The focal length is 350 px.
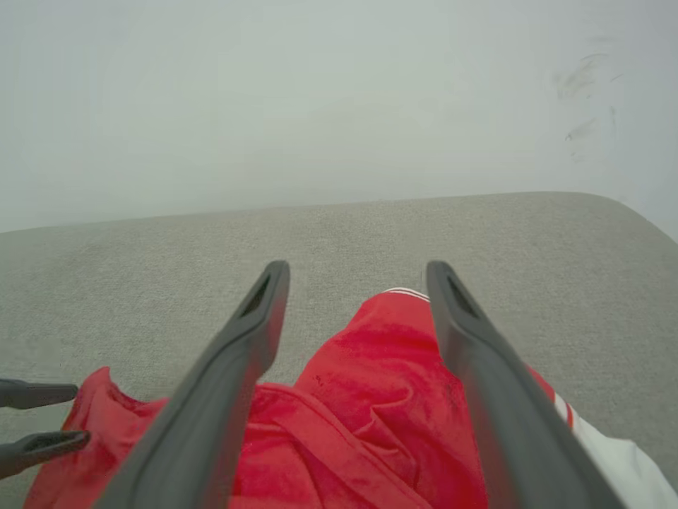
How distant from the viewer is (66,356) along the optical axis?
30.5cm

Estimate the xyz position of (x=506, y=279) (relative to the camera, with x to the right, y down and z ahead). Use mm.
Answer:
(159, 23, 320)

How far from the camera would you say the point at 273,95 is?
1.925ft

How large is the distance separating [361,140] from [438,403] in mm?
513

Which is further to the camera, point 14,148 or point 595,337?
point 14,148

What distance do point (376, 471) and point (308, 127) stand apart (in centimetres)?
56.1

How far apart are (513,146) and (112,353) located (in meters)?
0.651

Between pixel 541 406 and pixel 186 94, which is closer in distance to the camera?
pixel 541 406

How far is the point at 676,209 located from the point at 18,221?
56.05 inches

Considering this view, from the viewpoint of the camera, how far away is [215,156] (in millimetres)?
659

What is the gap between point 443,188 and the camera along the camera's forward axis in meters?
0.653

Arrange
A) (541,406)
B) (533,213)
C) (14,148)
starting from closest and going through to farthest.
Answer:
1. (541,406)
2. (533,213)
3. (14,148)

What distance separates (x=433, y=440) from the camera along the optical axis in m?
0.181

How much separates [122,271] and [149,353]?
6.10 inches

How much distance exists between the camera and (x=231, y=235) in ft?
1.457

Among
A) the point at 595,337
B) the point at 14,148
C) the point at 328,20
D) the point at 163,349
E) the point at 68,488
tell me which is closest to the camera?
the point at 68,488

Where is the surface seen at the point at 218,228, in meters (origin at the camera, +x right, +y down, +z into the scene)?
(-0.161, -0.035, 0.469)

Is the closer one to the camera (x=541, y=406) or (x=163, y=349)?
(x=541, y=406)

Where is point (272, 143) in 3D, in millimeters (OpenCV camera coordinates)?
(-120, -204, 634)

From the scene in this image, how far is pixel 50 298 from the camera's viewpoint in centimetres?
37.8

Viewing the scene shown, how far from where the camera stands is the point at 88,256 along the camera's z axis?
44.8cm

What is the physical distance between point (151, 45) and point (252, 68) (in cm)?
16.9

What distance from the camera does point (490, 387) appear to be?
0.069 m
